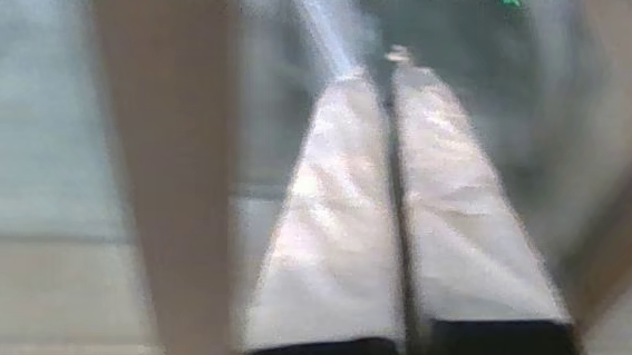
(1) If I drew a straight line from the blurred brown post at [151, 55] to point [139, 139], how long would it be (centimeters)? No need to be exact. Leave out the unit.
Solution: 7
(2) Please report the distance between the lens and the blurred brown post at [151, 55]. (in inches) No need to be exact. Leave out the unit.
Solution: 15
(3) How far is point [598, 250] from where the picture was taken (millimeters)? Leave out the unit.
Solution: 793
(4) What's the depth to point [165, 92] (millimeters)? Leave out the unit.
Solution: 401
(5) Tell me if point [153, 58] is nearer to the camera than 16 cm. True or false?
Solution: false
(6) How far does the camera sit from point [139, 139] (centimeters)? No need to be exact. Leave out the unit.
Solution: 43
